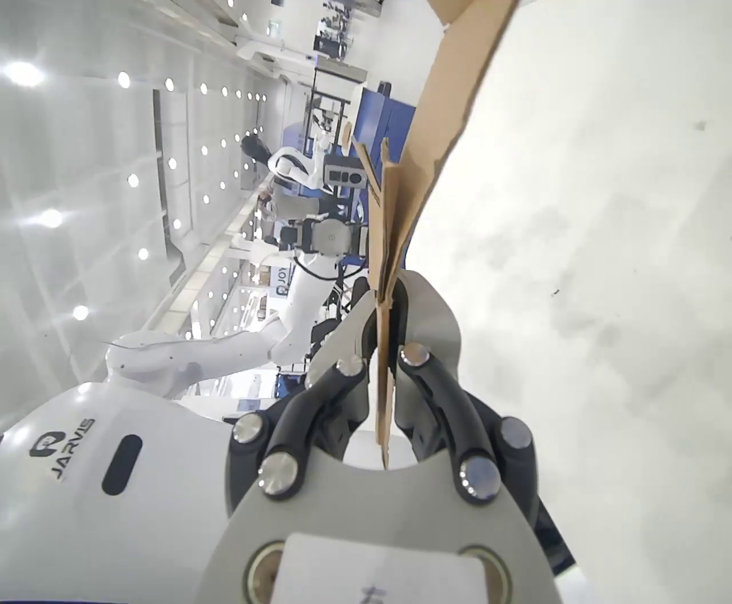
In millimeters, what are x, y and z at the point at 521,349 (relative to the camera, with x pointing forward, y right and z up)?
(374, 205, -90)

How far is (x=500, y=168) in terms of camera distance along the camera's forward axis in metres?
0.461

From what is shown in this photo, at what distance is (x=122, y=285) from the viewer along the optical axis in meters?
3.882

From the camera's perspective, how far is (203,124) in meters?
5.279

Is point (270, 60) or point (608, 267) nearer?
point (608, 267)

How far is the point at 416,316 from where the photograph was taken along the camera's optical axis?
0.326ft

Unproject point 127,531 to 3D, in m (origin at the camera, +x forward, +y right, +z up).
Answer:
(0.228, -0.246, -0.246)

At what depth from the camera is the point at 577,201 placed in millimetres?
328

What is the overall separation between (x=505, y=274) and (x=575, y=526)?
0.318 meters

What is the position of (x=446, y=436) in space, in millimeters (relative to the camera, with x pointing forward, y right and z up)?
(68, 19, -38)

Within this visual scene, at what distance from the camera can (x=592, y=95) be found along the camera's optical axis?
319mm

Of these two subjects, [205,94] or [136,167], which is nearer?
[136,167]

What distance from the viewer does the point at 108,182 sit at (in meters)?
3.436

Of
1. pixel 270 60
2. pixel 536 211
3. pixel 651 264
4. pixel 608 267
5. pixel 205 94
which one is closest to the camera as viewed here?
pixel 651 264

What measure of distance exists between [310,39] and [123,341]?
719.6 cm

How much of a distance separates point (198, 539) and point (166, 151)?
6014 mm

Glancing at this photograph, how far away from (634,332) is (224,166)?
750.6 cm

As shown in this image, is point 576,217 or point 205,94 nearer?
point 576,217

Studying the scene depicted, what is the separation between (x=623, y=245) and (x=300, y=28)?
24.448 feet

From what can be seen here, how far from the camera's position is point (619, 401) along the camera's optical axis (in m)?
0.254

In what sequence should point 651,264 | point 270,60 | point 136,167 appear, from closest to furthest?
point 651,264 → point 136,167 → point 270,60

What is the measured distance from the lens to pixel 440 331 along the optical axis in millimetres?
98

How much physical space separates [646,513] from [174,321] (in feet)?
19.750
